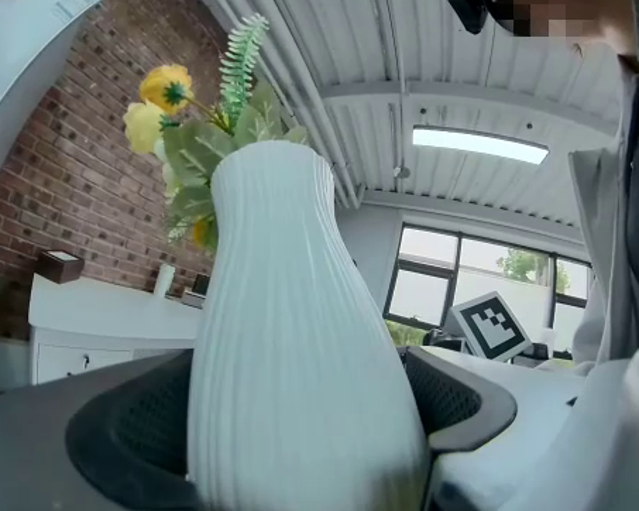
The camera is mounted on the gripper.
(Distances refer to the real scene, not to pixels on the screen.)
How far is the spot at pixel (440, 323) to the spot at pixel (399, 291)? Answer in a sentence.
The real-world distance between the spot at pixel (440, 323) and the spot at pixel (399, 291) is approximately 0.81 m.
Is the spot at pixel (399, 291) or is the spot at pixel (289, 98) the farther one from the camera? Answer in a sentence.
Between the spot at pixel (399, 291) and the spot at pixel (289, 98), the one lying at greater depth is the spot at pixel (399, 291).
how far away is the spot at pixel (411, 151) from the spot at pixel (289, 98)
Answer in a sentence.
A straight line from the spot at pixel (289, 98) to the spot at pixel (411, 151) would be 1.58 m long.
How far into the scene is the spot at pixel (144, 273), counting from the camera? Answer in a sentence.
The spot at pixel (144, 273) lies at roughly 1.03 m from the camera.
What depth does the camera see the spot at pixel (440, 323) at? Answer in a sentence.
In camera coordinates, the spot at pixel (440, 323) has a depth of 2.98 m.
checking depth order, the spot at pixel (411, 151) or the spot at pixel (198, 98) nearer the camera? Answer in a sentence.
For the spot at pixel (411, 151) versus the spot at pixel (198, 98), closer to the camera is the spot at pixel (198, 98).
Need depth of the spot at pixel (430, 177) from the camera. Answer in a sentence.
The distance from the camera to the spot at pixel (430, 177) is 2.73 m.
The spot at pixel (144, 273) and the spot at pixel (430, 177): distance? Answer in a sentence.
Taking depth into account, the spot at pixel (144, 273) and the spot at pixel (430, 177) are 3.33 m apart.
